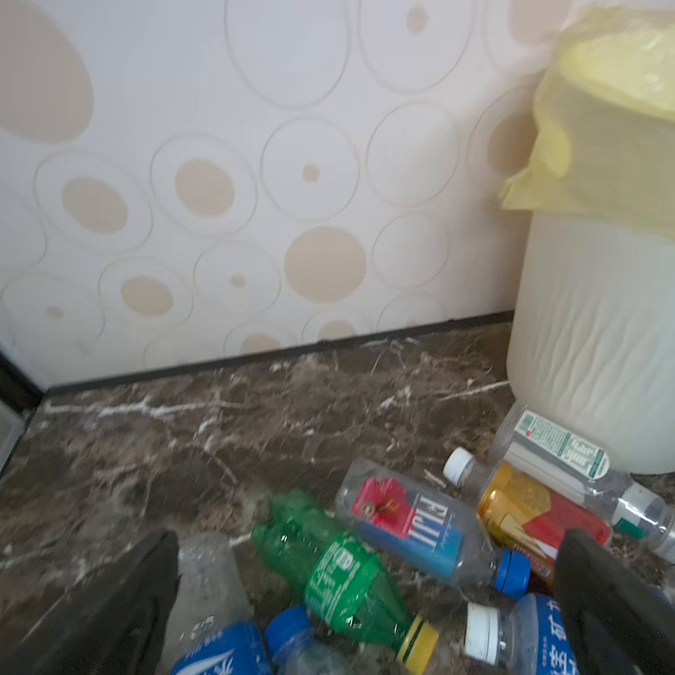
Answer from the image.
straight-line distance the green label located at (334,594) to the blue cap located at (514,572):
13.7 cm
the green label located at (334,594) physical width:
4.1 cm
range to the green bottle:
29.9 cm
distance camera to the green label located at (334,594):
27.6 cm
